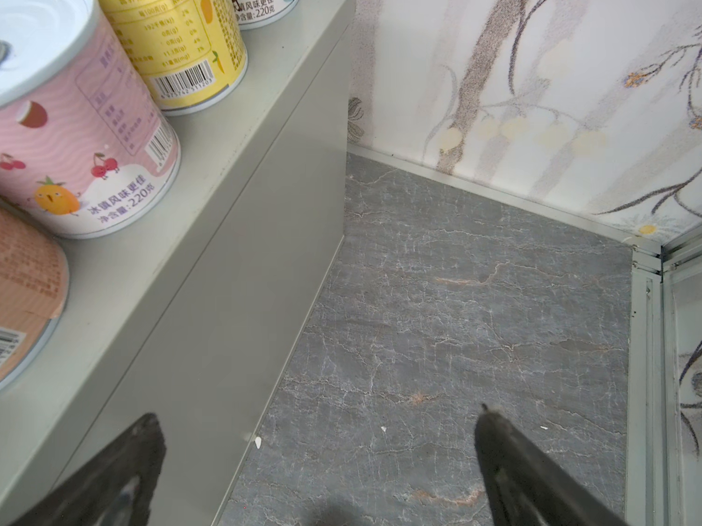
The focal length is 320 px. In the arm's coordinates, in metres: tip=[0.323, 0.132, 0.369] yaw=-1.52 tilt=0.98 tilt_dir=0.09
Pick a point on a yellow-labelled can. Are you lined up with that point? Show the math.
Yellow-labelled can: pixel (173, 24)
Spot straight below the gripper: (332, 438)
Gap right in the image ≈ -0.058 m
Gap up in the image ≈ 0.144 m
Image right, in the arm's axes = (cos(yaw), sin(yaw)) = (cos(-1.52), sin(-1.52)) = (0.051, -0.999)
Image up, in the arm's axes = (-sin(yaw), cos(yaw)) = (0.999, 0.051)
Move = gap right * image right + gap up * image up = -0.058 * (0.051, -0.999) + 0.144 * (0.999, 0.051) = (0.141, 0.065) m
New position = tip + move = (0.323, 0.132) + (0.141, 0.065) = (0.464, 0.197) m
Length of the move = sqrt(0.141^2 + 0.065^2) = 0.155 m
Lined up (within 0.02 m)? 0.155 >= 0.02, so no
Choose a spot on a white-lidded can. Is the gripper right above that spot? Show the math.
White-lidded can: pixel (267, 1)
Spot straight below the gripper: (332, 438)
Gap right in the image ≈ -0.027 m
Gap up in the image ≈ 0.215 m
Image right, in the arm's axes = (cos(yaw), sin(yaw)) = (cos(-1.52), sin(-1.52)) = (0.051, -0.999)
Image up, in the arm's axes = (-sin(yaw), cos(yaw)) = (0.999, 0.051)
Move = gap right * image right + gap up * image up = -0.027 * (0.051, -0.999) + 0.215 * (0.999, 0.051) = (0.213, 0.038) m
New position = tip + move = (0.323, 0.132) + (0.213, 0.038) = (0.536, 0.170) m
Length of the move = sqrt(0.213^2 + 0.038^2) = 0.216 m
Lined up (within 0.02 m)? 0.216 >= 0.02, so no
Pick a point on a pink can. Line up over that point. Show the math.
Pink can: pixel (3, 74)
Spot straight below the gripper: (332, 438)
Gap right in the image ≈ -0.093 m
Gap up in the image ≈ 0.091 m
Image right, in the arm's axes = (cos(yaw), sin(yaw)) = (cos(-1.52), sin(-1.52)) = (0.051, -0.999)
Image up, in the arm's axes = (-sin(yaw), cos(yaw)) = (0.999, 0.051)
Move = gap right * image right + gap up * image up = -0.093 * (0.051, -0.999) + 0.091 * (0.999, 0.051) = (0.086, 0.098) m
New position = tip + move = (0.323, 0.132) + (0.086, 0.098) = (0.409, 0.230) m
Length of the move = sqrt(0.086^2 + 0.098^2) = 0.130 m
Lined up already (within 0.02 m)? 0.130 >= 0.02, so no
